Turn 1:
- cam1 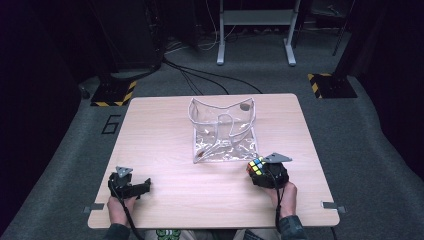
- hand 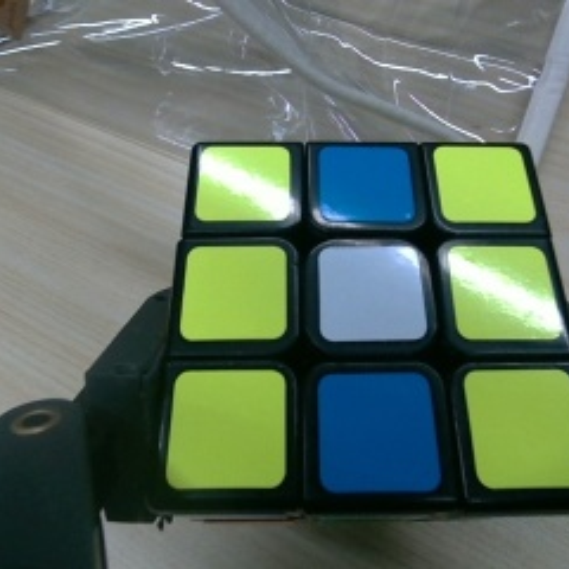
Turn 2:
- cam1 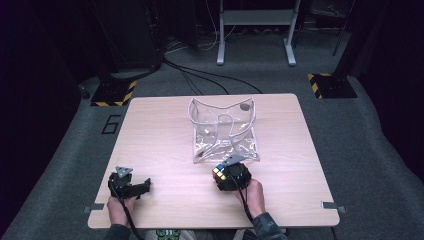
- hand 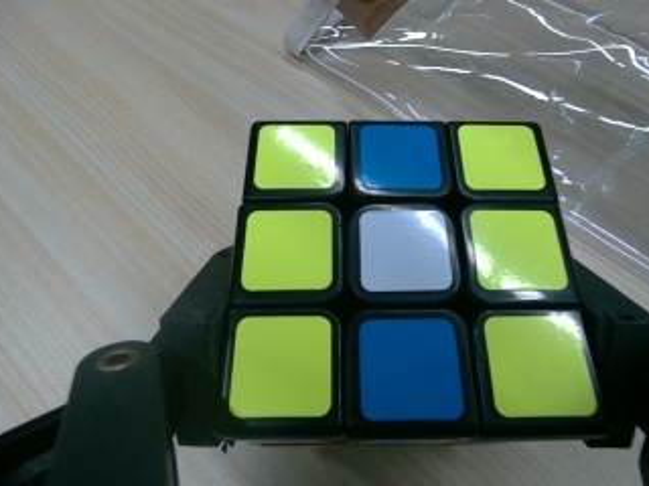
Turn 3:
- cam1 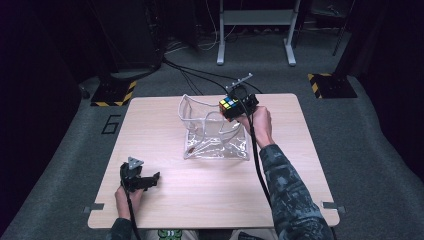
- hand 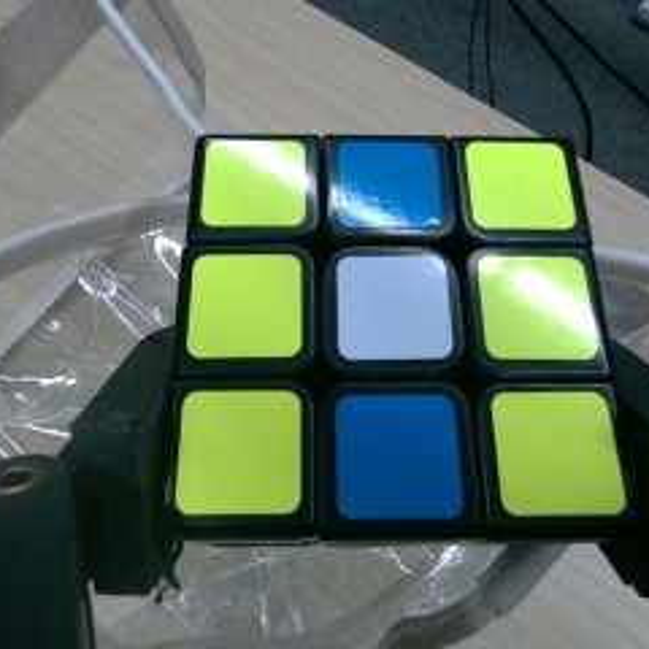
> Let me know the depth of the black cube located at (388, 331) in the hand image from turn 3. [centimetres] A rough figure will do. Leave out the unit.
8
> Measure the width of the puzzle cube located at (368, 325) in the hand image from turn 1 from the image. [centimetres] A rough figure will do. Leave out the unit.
5
